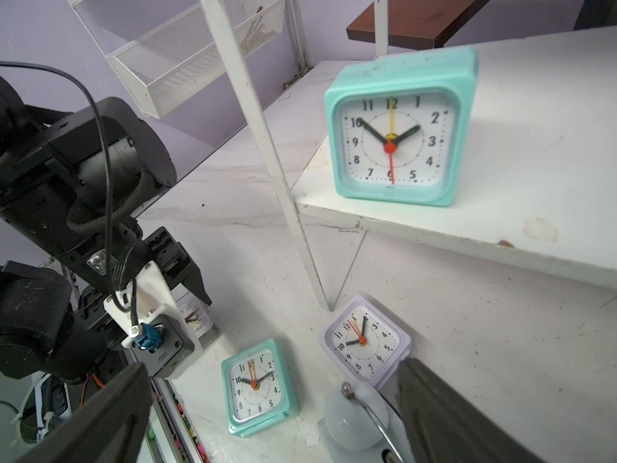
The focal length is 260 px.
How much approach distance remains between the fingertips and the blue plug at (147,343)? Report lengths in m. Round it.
0.07 metres ahead.
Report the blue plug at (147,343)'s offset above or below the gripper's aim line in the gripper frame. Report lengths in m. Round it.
In the gripper frame, the vertical correction needed to align with the blue plug at (147,343) is 0.07 metres down.
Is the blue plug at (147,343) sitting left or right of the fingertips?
Confirmed: left.
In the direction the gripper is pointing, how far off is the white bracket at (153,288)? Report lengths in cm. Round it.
The white bracket at (153,288) is 12 centimetres ahead.
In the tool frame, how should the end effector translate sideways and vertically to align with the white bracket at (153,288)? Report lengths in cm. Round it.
In gripper coordinates, pointing the fingers straight at the white bracket at (153,288) calls for a shift of 10 centimetres left and 6 centimetres down.
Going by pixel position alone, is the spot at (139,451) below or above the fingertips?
In the picture, the spot at (139,451) is below the fingertips.
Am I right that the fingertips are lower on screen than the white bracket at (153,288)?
Yes.
